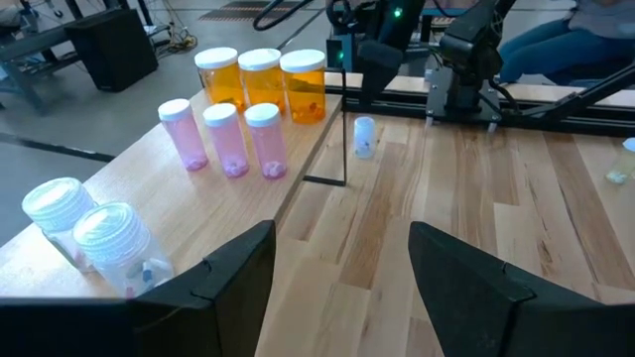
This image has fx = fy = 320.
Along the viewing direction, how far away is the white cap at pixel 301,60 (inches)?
12 inches
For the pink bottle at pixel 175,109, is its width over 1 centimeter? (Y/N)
Y
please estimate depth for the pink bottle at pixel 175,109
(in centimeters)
27 centimeters
